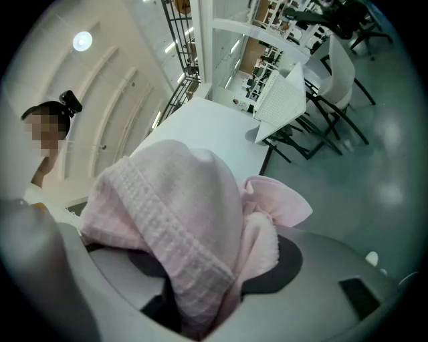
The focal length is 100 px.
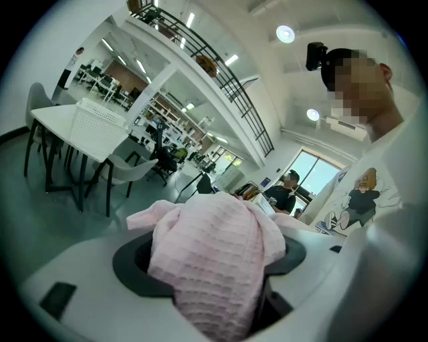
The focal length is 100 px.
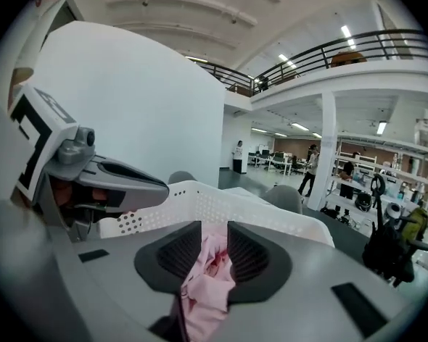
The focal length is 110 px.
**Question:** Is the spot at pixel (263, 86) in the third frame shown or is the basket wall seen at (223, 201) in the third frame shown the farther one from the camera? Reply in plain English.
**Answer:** Farther: the spot at pixel (263, 86) in the third frame shown

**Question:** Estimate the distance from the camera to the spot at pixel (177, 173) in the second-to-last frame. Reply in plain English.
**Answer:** Approximately 330cm.

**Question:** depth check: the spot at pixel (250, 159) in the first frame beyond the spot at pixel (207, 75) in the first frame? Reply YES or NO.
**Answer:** NO

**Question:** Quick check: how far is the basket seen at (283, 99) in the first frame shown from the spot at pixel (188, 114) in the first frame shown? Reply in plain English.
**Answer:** Straight line: 189cm.

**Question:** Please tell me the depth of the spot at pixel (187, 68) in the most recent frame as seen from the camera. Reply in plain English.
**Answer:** Close to 115cm.

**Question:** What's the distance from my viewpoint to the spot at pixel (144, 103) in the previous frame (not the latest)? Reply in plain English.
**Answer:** It's 201cm away.

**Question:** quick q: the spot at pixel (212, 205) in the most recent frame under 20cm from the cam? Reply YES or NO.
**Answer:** NO

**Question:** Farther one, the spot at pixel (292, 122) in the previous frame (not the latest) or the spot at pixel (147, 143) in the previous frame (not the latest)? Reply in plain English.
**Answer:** The spot at pixel (292, 122) in the previous frame (not the latest), by depth.

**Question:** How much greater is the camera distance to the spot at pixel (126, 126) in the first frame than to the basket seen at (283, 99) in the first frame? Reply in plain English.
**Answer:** It's 365cm farther away.

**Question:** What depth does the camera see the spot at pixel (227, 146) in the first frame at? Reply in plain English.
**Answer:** About 192cm.

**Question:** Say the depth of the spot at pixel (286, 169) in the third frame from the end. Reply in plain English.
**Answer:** That's 142cm.

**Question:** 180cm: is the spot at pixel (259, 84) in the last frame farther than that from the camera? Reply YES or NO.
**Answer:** YES

